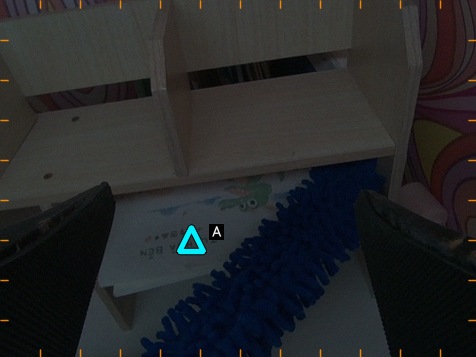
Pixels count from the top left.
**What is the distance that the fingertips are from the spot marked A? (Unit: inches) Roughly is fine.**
roughly 11 in

